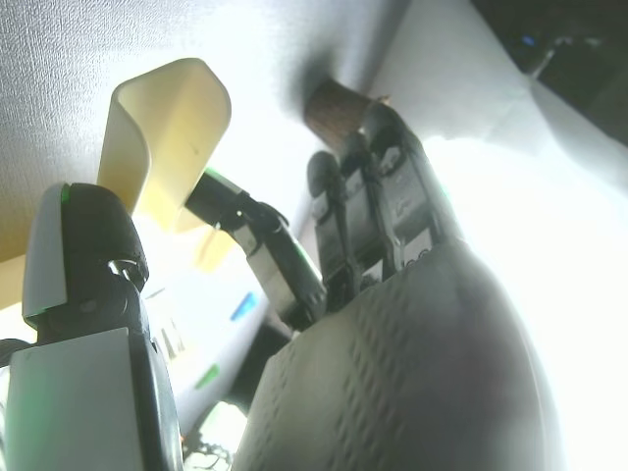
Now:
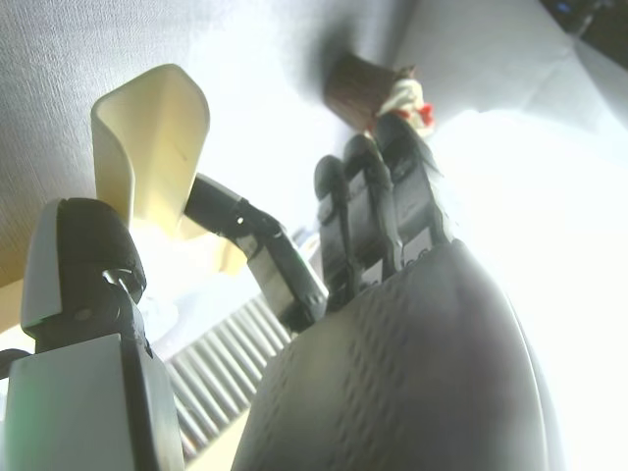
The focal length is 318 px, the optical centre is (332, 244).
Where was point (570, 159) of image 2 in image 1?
[524, 187]
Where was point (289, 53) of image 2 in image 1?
[275, 77]
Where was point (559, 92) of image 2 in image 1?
[516, 127]
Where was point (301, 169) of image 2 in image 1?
[279, 182]
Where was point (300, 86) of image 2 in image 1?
[283, 107]
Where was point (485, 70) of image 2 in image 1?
[452, 102]
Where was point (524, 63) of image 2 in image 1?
[486, 99]
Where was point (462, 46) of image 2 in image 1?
[433, 79]
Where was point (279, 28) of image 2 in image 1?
[266, 55]
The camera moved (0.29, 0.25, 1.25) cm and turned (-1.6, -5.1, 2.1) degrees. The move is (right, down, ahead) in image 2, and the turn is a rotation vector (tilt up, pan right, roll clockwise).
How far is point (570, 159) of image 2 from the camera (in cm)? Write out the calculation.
Same point in image 1: (524, 187)
Lens distortion: small
Without the rotation = (524, 187) rotated by (1.6, 5.1, -2.1) degrees = (564, 166)
Parallax in y = 166 − 159 = 7 px, too small to triangulate
Depth ≈ 25.9 cm
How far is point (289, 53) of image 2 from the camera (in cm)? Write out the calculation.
Same point in image 1: (275, 77)
Lens distortion: small
Without the rotation = (275, 77) rotated by (1.6, 5.1, -2.1) degrees = (297, 69)
Parallax in y = 69 − 53 = 16 px
Pixels from centre = 69 − 244 = -175 px
Depth = (focal length × move down − pixels from centre × move ahead) / parallax = (318 × 0.25 − (-175) × 1.25) / 16 = (79.5 − (-218.75)) / 16 = 298.25 / 16 = 18.6 cm
